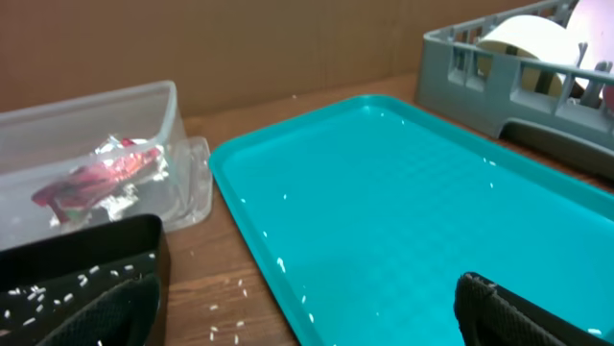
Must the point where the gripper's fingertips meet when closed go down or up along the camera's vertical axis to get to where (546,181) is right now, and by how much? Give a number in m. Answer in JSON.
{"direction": "up", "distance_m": 0.026}

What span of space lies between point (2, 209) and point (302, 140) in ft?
1.052

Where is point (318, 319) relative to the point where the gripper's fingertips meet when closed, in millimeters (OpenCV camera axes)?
(8, 73, 134)

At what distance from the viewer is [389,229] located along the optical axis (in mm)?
291

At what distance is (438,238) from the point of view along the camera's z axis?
27.5cm

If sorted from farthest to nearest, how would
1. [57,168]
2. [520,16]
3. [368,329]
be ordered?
[520,16] → [57,168] → [368,329]

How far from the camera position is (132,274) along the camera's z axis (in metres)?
0.283

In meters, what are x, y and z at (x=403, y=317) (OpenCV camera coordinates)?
(0.068, 0.103, 0.223)

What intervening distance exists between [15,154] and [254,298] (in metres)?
0.397

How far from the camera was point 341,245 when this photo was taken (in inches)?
11.10

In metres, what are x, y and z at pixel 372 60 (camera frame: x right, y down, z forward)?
(0.122, -0.217, 0.594)

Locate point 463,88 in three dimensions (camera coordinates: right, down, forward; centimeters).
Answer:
(21.2, -11.6, 42.4)

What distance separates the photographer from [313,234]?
11.73 inches

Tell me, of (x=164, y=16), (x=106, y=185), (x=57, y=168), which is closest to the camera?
(x=57, y=168)

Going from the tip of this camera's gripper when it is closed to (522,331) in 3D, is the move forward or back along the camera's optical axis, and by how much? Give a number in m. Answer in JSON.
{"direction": "back", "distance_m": 0.028}

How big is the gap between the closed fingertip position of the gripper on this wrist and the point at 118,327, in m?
0.050

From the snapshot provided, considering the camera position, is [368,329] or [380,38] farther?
[380,38]

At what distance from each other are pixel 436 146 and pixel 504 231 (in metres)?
0.147

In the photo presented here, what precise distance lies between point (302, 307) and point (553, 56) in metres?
0.366

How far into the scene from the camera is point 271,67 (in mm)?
558

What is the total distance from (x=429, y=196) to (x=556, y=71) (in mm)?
187

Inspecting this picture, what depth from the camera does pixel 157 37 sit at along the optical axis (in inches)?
19.24

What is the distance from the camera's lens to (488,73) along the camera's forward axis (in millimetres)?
388

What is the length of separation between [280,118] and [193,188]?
202mm

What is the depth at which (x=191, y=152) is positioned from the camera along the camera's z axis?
43.5 cm

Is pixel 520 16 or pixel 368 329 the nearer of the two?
pixel 368 329
